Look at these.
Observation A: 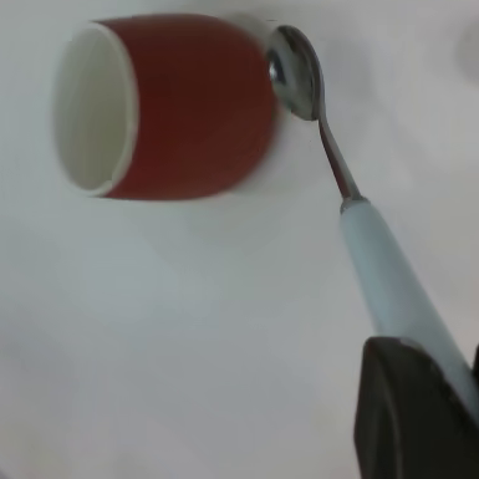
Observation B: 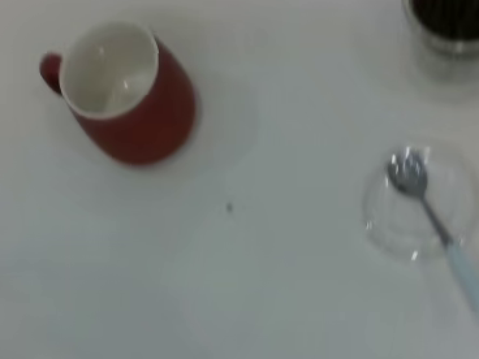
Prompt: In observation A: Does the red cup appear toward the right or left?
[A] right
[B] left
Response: B

